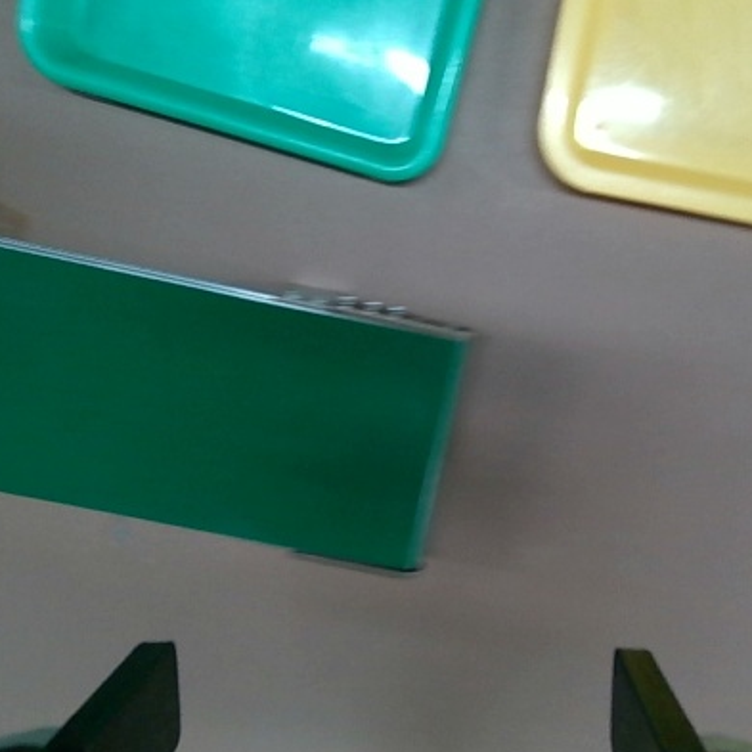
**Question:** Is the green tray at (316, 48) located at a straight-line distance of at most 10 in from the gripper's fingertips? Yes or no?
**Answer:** No

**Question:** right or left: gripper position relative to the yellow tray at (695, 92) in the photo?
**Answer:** left

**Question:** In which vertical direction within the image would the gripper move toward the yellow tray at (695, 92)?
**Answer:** up

